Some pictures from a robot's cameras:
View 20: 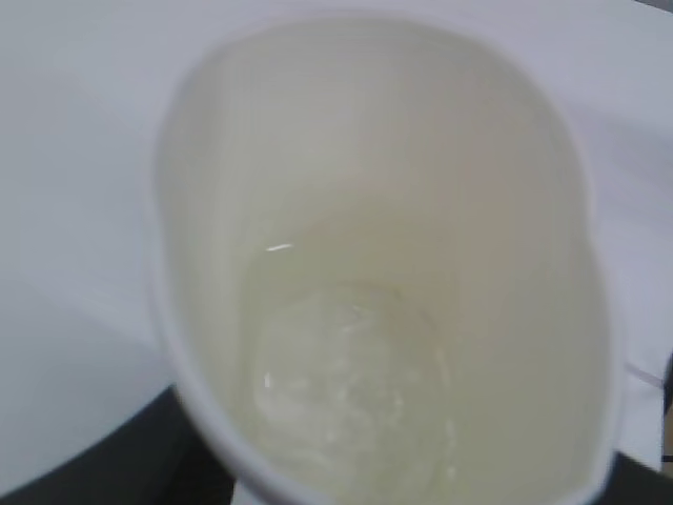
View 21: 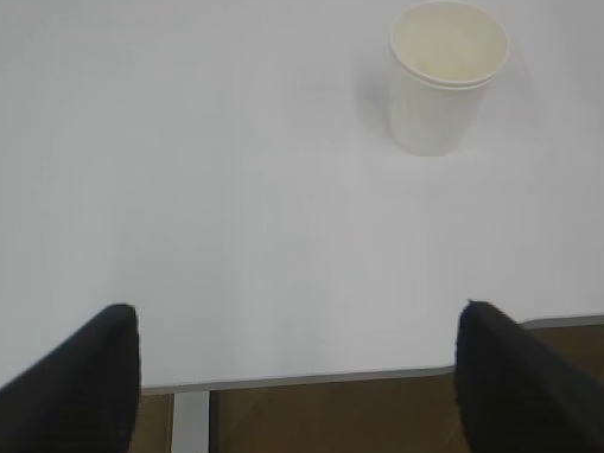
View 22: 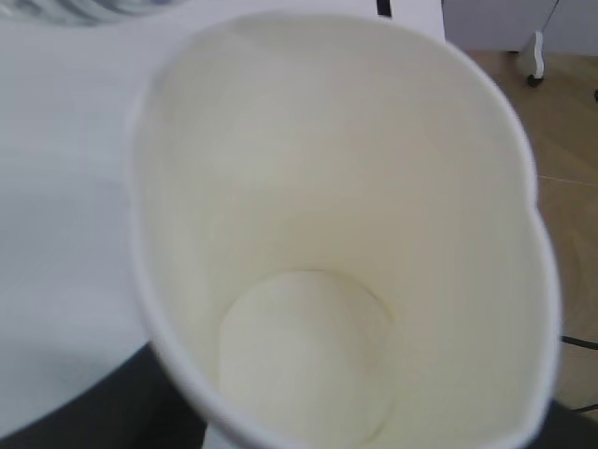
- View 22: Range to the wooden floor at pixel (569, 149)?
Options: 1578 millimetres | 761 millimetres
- 1578 millimetres
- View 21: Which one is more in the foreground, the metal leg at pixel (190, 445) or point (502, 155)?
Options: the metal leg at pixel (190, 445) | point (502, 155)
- point (502, 155)
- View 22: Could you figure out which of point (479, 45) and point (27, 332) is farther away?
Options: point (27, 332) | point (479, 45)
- point (479, 45)
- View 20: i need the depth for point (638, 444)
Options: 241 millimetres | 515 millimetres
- 241 millimetres
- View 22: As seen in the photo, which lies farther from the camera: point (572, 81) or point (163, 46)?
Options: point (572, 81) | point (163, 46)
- point (572, 81)
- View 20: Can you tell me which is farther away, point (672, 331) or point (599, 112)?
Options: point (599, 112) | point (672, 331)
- point (599, 112)
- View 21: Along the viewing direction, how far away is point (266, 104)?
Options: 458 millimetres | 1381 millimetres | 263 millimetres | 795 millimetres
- 458 millimetres
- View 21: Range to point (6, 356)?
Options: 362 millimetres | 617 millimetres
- 362 millimetres
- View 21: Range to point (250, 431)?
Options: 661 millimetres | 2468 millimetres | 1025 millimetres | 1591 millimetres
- 1025 millimetres
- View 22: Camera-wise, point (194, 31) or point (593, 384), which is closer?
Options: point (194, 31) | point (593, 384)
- point (194, 31)
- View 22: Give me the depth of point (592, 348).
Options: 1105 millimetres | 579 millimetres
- 1105 millimetres
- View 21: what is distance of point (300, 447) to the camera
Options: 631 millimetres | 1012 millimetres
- 1012 millimetres
